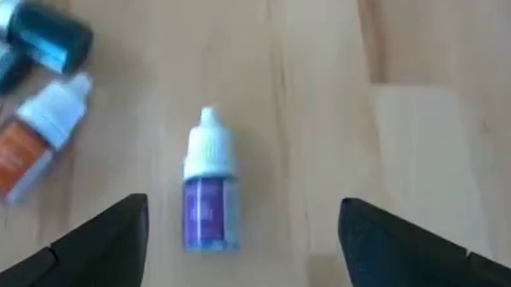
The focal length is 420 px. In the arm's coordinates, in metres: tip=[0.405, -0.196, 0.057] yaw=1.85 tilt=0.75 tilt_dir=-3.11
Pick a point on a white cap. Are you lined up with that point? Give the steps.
White cap: pixel (209, 151)
Where the gripper would land if lowered straight down: (227, 235)
Gap right in the image ≈ -0.006 m
Gap up in the image ≈ 0.027 m
Image right, in the arm's axes = (cos(yaw), sin(yaw)) = (cos(1.85), sin(1.85)) = (-0.276, 0.961)
Image up, in the arm's axes = (-sin(yaw), cos(yaw)) = (-0.961, -0.276)
Move = gap right · image right + gap up · image up = -0.006 · (-0.276, 0.961) + 0.027 · (-0.961, -0.276) = (-0.024, -0.013) m
Target = tip + move = (0.405, -0.196) + (-0.024, -0.013) = (0.381, -0.209) m
Distance to move = √((-0.024)² + (-0.013)²) = 0.027 m
Lined up (within 0.02 m)? 0.027 ≥ 0.02, so no
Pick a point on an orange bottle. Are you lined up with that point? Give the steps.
Orange bottle: pixel (24, 144)
Where the gripper would land if lowered straight down: (227, 235)
Gap right in the image ≈ -0.065 m
Gap up in the image ≈ 0.025 m
Image right, in the arm's axes = (cos(yaw), sin(yaw)) = (cos(1.85), sin(1.85)) = (-0.276, 0.961)
Image up, in the arm's axes = (-sin(yaw), cos(yaw)) = (-0.961, -0.276)
Move = gap right · image right + gap up · image up = -0.065 · (-0.276, 0.961) + 0.025 · (-0.961, -0.276) = (-0.006, -0.069) m
Target = tip + move = (0.405, -0.196) + (-0.006, -0.069) = (0.399, -0.265) m
Distance to move = √((-0.006)² + (-0.069)²) = 0.069 m
Lined up (within 0.02 m)? 0.069 ≥ 0.02, so no
